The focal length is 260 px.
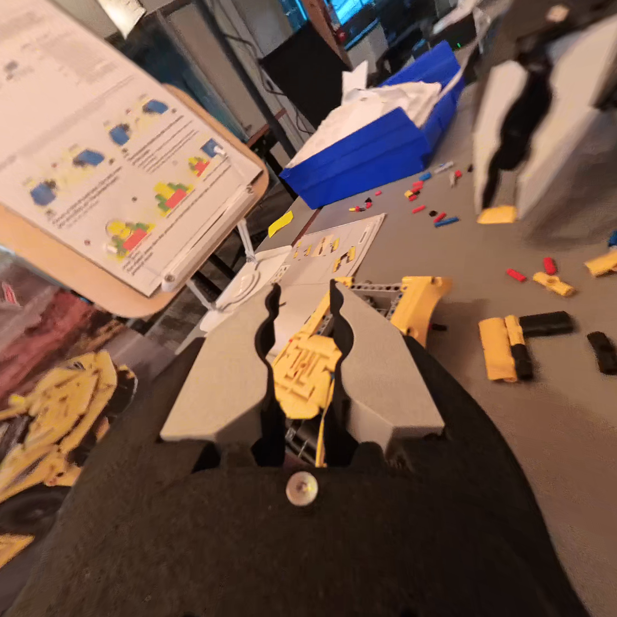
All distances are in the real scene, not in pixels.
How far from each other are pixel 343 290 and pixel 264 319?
0.136 feet

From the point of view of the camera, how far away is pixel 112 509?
1.97 inches

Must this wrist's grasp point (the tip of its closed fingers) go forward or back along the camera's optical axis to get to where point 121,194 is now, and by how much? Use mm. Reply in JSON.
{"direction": "forward", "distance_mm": 214}

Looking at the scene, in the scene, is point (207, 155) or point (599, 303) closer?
point (599, 303)

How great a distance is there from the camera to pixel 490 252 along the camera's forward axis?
0.779ft

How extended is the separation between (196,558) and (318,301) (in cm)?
28.7

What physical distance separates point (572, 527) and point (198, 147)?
0.557 meters

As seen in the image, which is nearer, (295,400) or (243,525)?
(243,525)

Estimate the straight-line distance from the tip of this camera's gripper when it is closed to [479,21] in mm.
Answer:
1153

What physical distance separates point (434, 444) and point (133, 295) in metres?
0.400

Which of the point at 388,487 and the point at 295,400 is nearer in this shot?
the point at 388,487

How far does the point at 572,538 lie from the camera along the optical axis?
11.7 centimetres

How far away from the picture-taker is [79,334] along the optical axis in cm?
33.6

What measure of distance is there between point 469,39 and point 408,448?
1056mm

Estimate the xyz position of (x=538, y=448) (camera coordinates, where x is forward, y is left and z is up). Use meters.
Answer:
(0.141, -0.125, -0.076)

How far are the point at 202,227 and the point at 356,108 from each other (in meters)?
0.343

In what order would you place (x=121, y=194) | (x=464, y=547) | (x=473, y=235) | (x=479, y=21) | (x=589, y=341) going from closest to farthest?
(x=464, y=547), (x=589, y=341), (x=473, y=235), (x=121, y=194), (x=479, y=21)

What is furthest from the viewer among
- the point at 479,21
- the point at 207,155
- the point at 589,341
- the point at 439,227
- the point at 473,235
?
the point at 479,21

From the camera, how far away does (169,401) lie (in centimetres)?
7.0

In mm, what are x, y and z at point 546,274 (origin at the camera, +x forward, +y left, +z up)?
(194, -178, 26)

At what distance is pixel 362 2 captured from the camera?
185.31 inches

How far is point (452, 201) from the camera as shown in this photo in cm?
31.7

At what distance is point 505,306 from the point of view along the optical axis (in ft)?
0.655

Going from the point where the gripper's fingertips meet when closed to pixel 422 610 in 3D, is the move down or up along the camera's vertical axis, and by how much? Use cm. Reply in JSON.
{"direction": "down", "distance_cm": 5.8}

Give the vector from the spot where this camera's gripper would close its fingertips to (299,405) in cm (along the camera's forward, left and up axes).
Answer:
(1.8, 0.6, -7.8)

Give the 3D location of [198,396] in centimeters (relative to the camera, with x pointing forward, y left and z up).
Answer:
(7.2, 3.1, -2.4)

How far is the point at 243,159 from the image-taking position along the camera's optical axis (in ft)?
1.449
